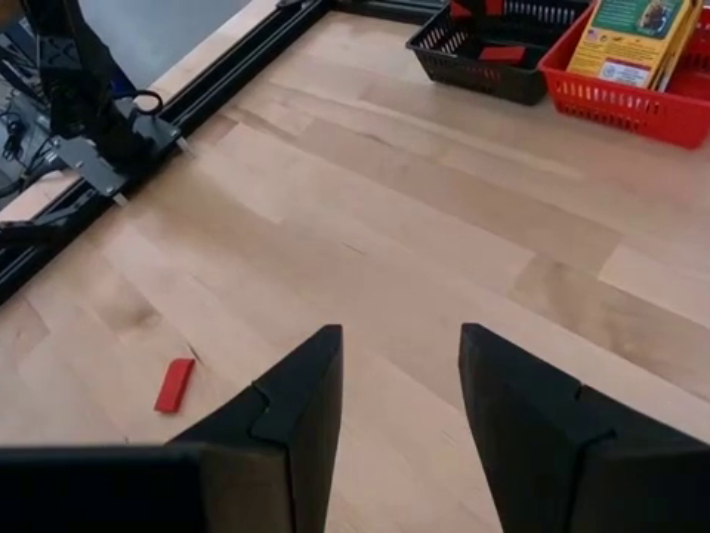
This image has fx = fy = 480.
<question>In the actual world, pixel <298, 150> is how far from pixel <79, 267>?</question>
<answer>11.6 inches</answer>
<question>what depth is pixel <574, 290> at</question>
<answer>14.1 inches</answer>
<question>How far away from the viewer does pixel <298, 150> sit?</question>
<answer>22.1 inches</answer>
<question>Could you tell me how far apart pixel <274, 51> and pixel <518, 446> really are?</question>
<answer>28.6 inches</answer>
